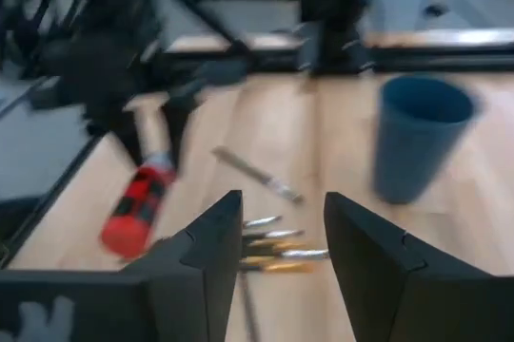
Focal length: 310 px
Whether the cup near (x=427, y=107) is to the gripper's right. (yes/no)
Yes
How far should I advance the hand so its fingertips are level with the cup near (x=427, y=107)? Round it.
About 22 centimeters
